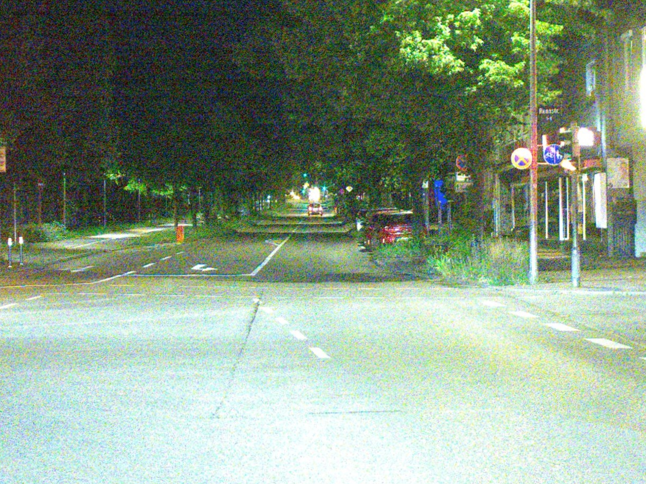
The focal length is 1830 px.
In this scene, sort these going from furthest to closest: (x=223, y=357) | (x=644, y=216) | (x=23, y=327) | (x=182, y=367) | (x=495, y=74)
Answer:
(x=644, y=216)
(x=495, y=74)
(x=23, y=327)
(x=223, y=357)
(x=182, y=367)

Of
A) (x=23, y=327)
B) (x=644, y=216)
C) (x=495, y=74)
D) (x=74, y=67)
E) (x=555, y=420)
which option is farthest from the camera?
(x=74, y=67)

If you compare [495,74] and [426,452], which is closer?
[426,452]

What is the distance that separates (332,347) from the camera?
20722 mm

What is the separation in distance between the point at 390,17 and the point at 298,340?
2024 cm

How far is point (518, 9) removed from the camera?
39204mm

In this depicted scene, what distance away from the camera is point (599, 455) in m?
11.6

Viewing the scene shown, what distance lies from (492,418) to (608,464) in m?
2.55

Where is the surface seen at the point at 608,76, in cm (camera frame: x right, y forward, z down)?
(854, 5514, -493)

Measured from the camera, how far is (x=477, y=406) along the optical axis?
14.3 meters

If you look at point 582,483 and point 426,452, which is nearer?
point 582,483

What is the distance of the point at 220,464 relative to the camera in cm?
1079

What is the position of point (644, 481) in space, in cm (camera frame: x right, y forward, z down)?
(182, 1045, 135)

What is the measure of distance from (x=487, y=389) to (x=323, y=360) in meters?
3.38

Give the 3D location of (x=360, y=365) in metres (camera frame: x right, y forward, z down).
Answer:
(0.37, 18.01, 1.20)

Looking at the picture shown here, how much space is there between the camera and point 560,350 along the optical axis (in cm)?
2042

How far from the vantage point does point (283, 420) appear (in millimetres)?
13051

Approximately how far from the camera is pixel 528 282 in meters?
36.8

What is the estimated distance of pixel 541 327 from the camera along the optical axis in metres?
24.5

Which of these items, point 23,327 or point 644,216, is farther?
point 644,216

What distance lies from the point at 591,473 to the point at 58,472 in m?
3.09

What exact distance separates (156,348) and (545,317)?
8.69m

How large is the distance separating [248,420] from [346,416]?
71cm
